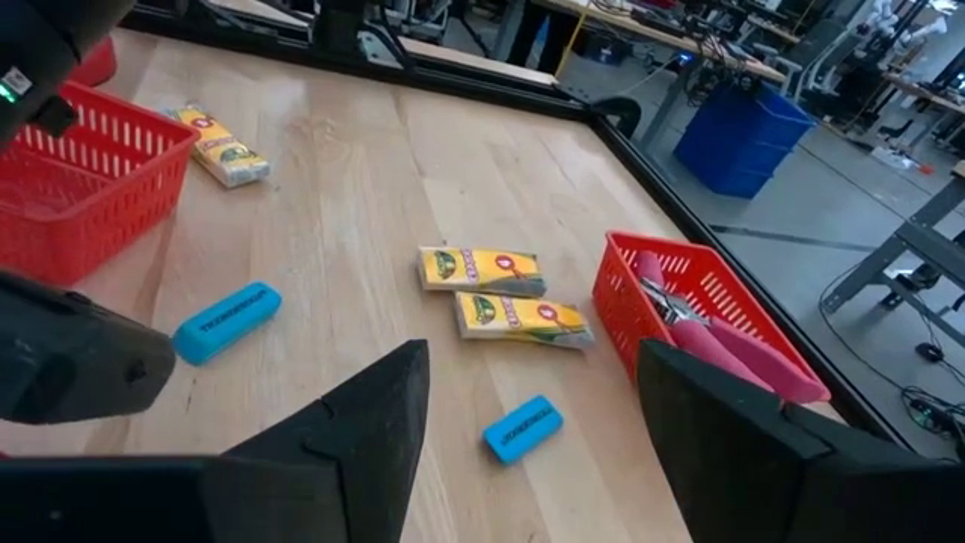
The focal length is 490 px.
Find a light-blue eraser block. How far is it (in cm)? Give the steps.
Pixel: (232, 317)
Endpoints: (215, 304), (238, 338)
Apparent span = sqrt((238 - 215)^2 + (338 - 304)^2) = 41 px
Physical span: about 2.3 cm
Depth = focal length * physical span / apparent span = 490 * 2.3 / 41 = 27.5 cm
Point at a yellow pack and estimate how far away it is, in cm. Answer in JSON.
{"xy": [498, 317], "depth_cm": 32.3}
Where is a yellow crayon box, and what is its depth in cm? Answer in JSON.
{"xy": [235, 165], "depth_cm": 35.7}
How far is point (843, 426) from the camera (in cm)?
6.6
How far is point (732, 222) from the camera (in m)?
2.908
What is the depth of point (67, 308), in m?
0.104
